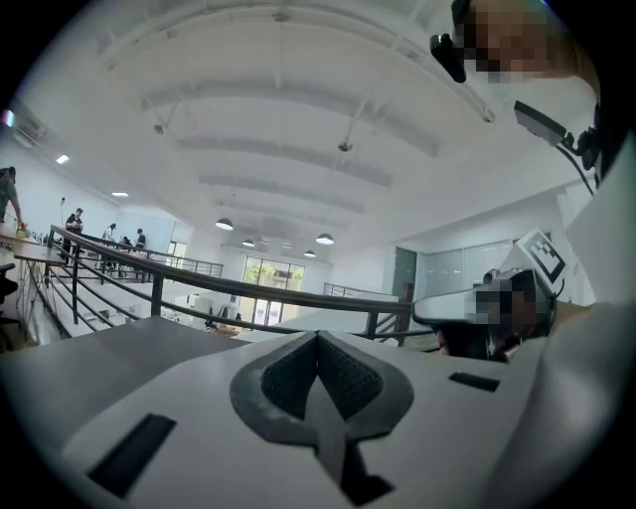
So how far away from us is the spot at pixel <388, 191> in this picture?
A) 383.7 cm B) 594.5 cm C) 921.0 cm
A) 383.7 cm
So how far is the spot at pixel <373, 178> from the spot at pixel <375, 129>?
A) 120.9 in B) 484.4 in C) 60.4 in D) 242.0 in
C) 60.4 in
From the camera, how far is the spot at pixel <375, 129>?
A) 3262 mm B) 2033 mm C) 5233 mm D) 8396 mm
B) 2033 mm
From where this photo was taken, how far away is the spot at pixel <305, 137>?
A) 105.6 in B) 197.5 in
A) 105.6 in
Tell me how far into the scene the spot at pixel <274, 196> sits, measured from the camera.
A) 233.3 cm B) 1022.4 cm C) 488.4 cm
C) 488.4 cm
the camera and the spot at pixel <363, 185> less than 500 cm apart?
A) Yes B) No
A) Yes
